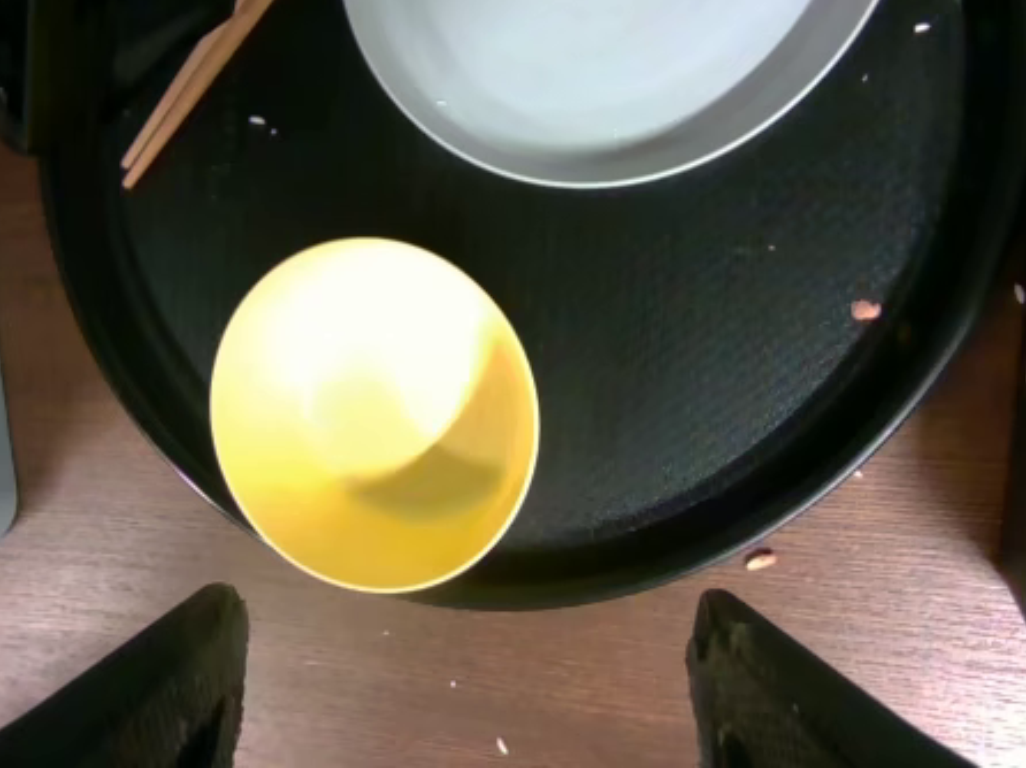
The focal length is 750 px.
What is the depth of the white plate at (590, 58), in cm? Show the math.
Physical size ≈ 15.8 cm
Opposite edges: (371, 64), (831, 64)
Apparent size = 831 − 371 = 460 px
Depth = focal length × physical size ÷ apparent size = 750 × 15.8 ÷ 460 = 25.8 cm
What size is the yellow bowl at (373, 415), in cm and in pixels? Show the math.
Physical size ≈ 12.0 cm
Opposite edges: (250, 292), (498, 539)
Apparent size = √((498 − 250)² + (539 − 292)²) = 350 px
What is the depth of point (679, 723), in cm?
28.2
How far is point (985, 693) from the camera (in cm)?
25.2
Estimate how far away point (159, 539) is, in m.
0.345
